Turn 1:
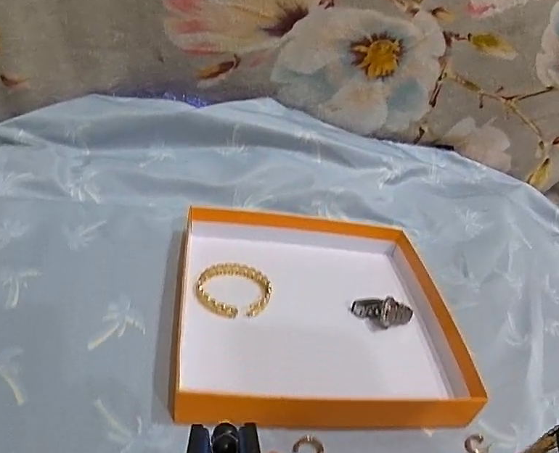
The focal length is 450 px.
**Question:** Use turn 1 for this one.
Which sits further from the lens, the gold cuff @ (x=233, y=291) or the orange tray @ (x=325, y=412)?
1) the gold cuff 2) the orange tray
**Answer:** 1) the gold cuff

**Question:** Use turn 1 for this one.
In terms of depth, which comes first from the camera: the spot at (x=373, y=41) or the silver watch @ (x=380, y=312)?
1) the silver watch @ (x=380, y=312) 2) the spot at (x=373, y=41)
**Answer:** 1) the silver watch @ (x=380, y=312)

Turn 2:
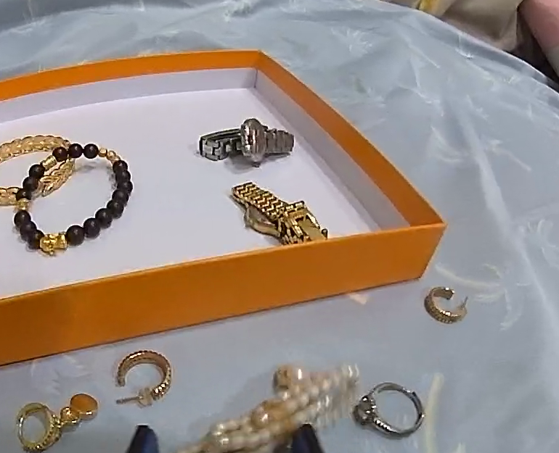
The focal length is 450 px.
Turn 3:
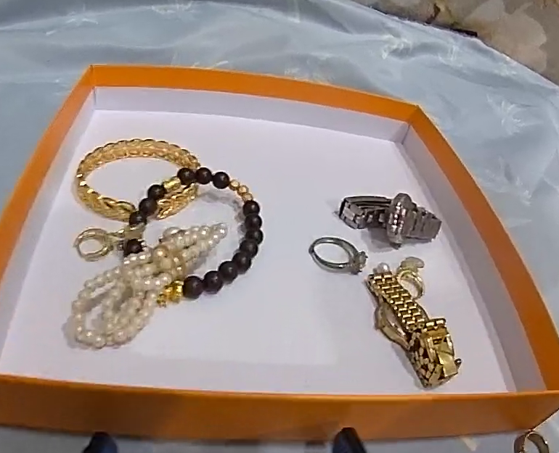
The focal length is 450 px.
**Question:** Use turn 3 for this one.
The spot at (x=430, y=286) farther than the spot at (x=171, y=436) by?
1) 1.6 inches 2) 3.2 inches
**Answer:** 2) 3.2 inches

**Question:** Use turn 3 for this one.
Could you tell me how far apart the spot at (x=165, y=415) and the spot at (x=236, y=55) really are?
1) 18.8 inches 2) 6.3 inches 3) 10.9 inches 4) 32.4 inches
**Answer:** 3) 10.9 inches

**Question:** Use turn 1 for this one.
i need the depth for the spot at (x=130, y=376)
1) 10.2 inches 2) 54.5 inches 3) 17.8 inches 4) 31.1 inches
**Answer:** 1) 10.2 inches

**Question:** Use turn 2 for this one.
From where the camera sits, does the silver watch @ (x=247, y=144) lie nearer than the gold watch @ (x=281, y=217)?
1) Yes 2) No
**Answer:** 2) No

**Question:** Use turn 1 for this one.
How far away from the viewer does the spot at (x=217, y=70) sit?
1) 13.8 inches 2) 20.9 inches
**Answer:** 2) 20.9 inches

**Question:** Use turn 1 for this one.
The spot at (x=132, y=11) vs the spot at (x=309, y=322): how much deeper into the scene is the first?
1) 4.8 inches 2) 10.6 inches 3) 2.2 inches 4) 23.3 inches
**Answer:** 1) 4.8 inches

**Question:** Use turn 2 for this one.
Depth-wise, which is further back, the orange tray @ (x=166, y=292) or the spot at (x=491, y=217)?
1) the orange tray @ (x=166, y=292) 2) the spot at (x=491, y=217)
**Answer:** 2) the spot at (x=491, y=217)

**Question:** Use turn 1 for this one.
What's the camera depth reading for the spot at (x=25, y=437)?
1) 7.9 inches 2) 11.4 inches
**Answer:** 1) 7.9 inches

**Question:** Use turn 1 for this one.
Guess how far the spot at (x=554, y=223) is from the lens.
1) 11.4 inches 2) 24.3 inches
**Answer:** 2) 24.3 inches

